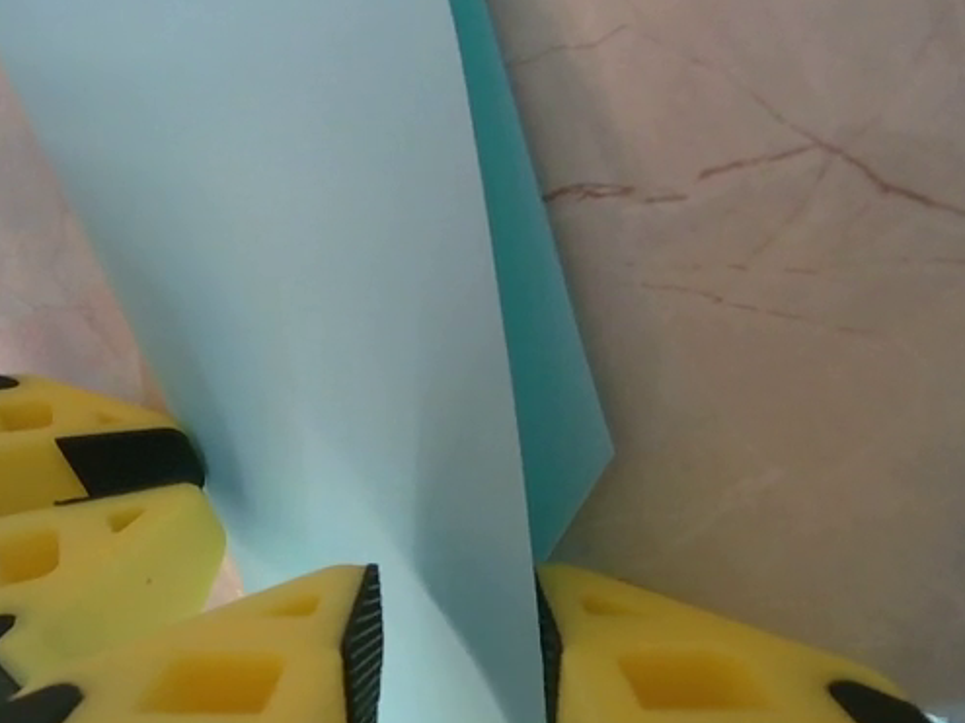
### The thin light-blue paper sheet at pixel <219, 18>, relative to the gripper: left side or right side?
From what I can see, left.

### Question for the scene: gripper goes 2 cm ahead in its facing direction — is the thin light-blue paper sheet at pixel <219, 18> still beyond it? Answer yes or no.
Yes

